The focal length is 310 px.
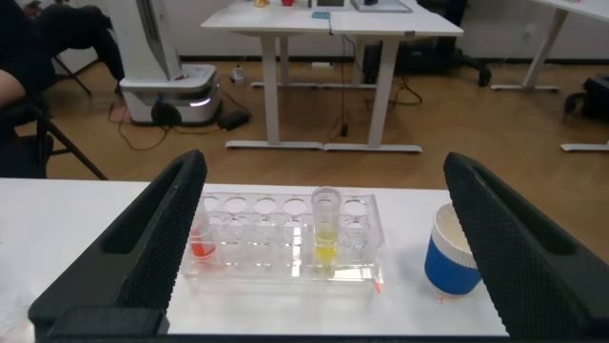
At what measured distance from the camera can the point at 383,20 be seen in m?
1.503

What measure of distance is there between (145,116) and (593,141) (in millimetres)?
2939

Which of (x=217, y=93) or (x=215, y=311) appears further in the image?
(x=217, y=93)

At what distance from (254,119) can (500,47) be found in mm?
2676

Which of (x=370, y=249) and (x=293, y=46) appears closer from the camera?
(x=370, y=249)

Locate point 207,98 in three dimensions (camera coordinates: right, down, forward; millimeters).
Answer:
(-627, -507, 2056)

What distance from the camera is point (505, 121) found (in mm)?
2169

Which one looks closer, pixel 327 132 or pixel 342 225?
pixel 342 225

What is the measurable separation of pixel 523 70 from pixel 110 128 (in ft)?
12.055

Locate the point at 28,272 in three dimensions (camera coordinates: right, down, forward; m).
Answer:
(-0.345, 0.123, 0.385)

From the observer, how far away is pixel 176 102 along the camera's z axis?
6.612ft

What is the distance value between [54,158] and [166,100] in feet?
2.380

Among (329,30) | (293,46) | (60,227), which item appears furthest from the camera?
(293,46)

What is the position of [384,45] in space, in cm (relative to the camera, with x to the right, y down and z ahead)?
(40.2, -62.8, 149.3)

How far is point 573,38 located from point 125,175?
4.085 metres

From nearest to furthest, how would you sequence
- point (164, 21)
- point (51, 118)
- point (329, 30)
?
point (329, 30), point (164, 21), point (51, 118)

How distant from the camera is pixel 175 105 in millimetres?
2011

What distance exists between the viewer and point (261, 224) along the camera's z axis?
374 mm

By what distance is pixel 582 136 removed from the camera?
2004 millimetres

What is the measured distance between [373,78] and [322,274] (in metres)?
2.621

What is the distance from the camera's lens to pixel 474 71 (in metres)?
2.929

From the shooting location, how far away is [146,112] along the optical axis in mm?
2061

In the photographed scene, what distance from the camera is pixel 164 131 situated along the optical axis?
2046 millimetres
